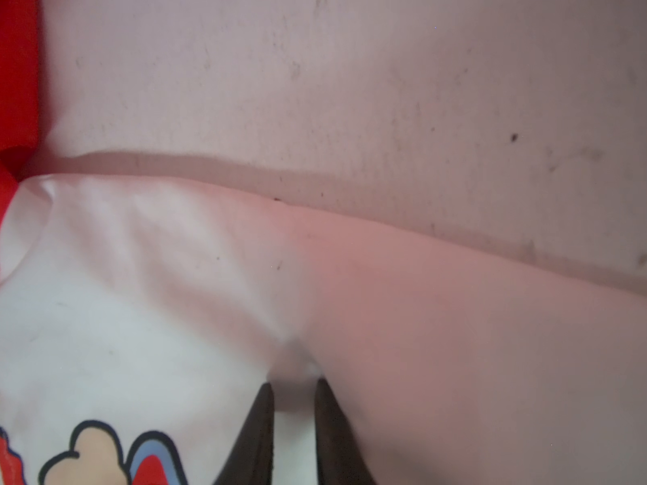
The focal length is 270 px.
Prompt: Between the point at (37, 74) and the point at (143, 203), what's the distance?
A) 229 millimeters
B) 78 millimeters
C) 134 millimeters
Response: B

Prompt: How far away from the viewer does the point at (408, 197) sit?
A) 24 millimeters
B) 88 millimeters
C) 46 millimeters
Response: B

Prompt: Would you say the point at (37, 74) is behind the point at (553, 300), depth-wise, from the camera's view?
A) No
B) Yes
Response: B

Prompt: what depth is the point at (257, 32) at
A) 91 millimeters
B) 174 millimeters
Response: A

